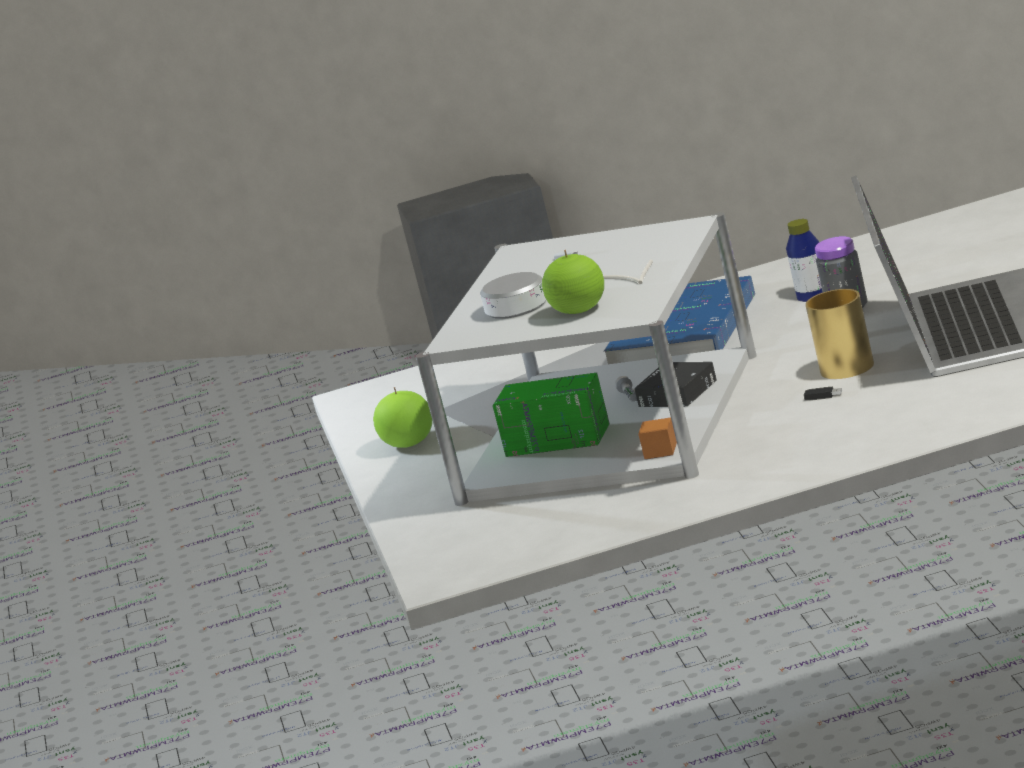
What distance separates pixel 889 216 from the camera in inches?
282.87

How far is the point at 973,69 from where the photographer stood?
6.957m

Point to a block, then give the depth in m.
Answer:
[657,438], 4.242 m

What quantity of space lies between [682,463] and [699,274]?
327.1 centimetres

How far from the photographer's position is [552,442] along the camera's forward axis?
4.359 metres

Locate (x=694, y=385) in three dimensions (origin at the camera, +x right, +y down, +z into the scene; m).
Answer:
(0.247, 0.002, 4.414)

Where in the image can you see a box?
(688, 380)

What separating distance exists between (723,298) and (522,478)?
57.8 centimetres

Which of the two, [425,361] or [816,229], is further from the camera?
[816,229]

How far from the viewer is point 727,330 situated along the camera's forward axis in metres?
4.653

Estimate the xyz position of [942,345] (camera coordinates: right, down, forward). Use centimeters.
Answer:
(58.0, -5.2, 439.6)

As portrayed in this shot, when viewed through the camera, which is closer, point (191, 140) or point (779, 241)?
point (779, 241)

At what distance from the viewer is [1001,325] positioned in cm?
441.6

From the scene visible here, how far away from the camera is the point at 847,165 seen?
717.7 cm

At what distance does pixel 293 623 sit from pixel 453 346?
2.293 metres

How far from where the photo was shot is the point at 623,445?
4.323m

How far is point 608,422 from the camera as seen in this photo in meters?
4.402

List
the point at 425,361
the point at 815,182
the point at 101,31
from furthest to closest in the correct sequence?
the point at 101,31 > the point at 815,182 > the point at 425,361

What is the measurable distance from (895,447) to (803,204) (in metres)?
3.164
